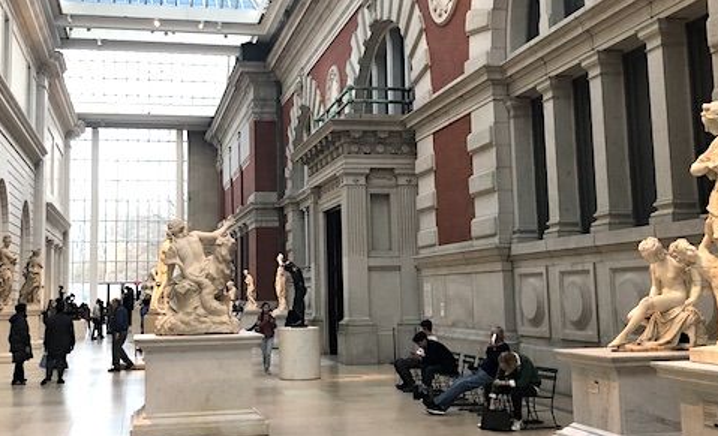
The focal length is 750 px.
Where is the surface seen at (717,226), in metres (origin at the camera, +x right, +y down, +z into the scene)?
(2.18, 0.06, 4.72)

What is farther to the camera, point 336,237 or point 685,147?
point 336,237

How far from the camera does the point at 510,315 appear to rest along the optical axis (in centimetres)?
1184

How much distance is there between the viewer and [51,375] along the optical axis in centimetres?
1348

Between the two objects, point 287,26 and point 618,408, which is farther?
point 287,26

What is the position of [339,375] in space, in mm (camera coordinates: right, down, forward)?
(-371, 2964, 13973)

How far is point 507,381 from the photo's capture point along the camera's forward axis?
834 centimetres

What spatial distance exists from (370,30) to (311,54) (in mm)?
6235

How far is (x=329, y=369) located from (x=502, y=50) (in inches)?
277

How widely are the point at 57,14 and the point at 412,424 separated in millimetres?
24037

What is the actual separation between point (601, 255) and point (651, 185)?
3.63ft

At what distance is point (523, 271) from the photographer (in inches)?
458

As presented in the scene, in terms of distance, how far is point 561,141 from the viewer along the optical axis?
438 inches

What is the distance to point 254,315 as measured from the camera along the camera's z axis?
2326cm

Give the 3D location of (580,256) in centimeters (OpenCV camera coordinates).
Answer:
(293, 52, 1013)

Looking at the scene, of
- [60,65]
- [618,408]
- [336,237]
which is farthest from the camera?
[60,65]

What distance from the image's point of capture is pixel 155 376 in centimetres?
774

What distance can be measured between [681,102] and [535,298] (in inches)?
141

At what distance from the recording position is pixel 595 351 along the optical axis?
695 centimetres

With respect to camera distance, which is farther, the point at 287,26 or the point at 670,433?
the point at 287,26

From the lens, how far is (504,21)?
12.6m

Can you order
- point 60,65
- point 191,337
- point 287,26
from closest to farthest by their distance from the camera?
point 191,337, point 287,26, point 60,65

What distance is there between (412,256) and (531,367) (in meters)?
7.57
